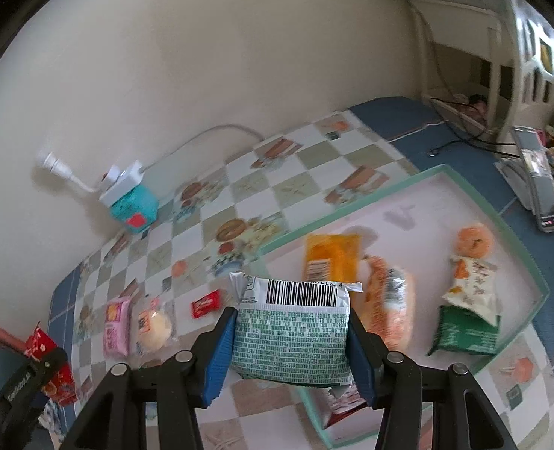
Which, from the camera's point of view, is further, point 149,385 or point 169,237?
point 169,237

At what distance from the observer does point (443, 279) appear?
0.654 feet

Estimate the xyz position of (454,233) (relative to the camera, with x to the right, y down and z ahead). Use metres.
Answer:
(0.218, 0.004, 0.224)

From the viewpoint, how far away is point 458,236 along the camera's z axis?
0.198 meters

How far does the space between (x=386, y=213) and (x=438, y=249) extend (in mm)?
82

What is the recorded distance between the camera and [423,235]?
0.239 metres

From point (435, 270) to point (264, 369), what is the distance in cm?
21.8

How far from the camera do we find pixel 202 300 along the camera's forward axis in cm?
27.5

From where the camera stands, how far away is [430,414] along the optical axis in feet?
0.406

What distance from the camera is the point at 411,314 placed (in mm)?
166

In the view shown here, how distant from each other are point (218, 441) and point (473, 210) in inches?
16.98

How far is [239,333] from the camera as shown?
9.8 cm

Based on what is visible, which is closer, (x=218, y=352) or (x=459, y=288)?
(x=218, y=352)

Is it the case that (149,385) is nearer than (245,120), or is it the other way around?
(149,385)

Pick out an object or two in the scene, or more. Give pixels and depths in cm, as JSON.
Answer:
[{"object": "red-white packet", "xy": [341, 407], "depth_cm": 14.4}, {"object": "round orange snack", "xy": [474, 240], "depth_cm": 18.3}, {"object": "green bag", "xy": [465, 332], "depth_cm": 14.0}, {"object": "green-white snack pack", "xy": [292, 334], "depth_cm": 9.3}, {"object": "white-orange packet", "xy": [471, 287], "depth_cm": 15.6}, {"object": "orange packet", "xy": [332, 259], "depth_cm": 21.7}]

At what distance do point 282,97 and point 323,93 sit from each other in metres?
0.094

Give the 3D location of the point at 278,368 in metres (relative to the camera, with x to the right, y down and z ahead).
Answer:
(0.000, 0.063, 0.088)

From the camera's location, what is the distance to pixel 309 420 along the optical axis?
163 millimetres
